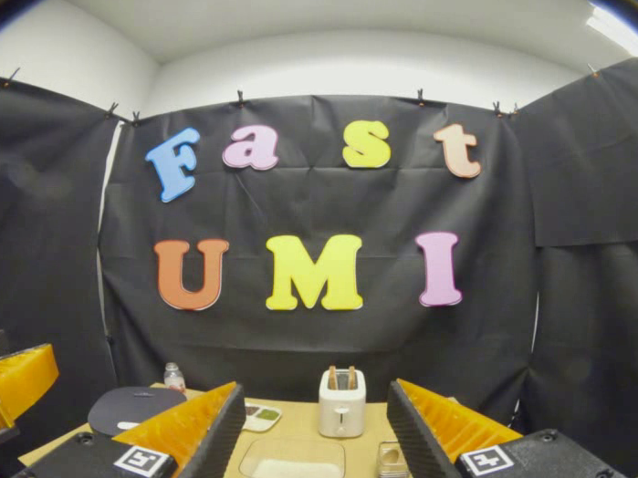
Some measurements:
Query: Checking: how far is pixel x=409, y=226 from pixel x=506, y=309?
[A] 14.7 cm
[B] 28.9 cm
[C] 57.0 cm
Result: C
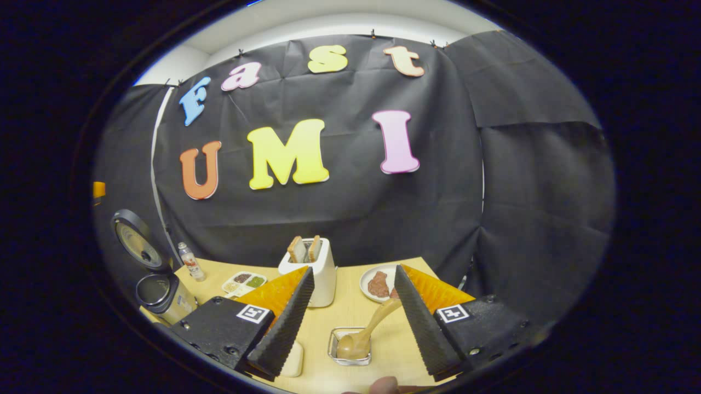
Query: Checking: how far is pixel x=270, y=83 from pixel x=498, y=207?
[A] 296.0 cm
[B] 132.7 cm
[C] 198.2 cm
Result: B
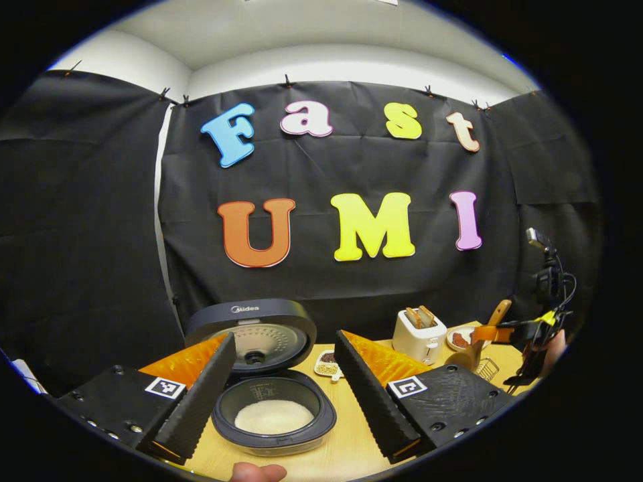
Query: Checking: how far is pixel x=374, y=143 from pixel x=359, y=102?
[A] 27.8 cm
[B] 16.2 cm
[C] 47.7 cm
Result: A
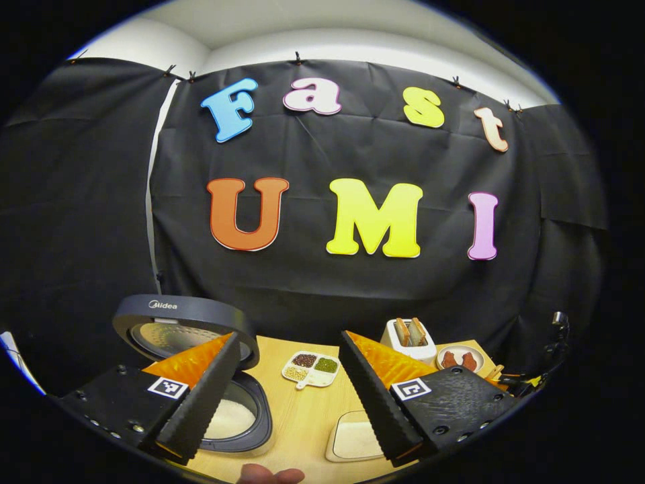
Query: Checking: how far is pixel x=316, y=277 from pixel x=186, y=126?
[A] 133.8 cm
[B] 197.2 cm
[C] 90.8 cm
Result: C
